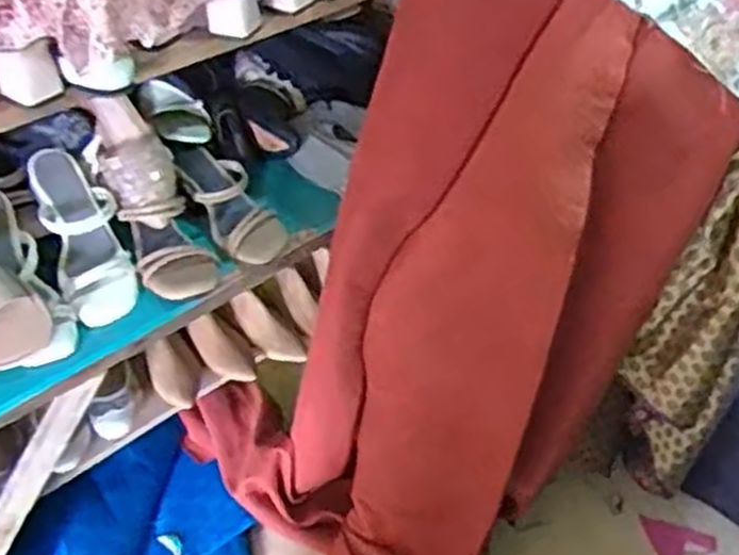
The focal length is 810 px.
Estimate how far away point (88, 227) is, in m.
0.953
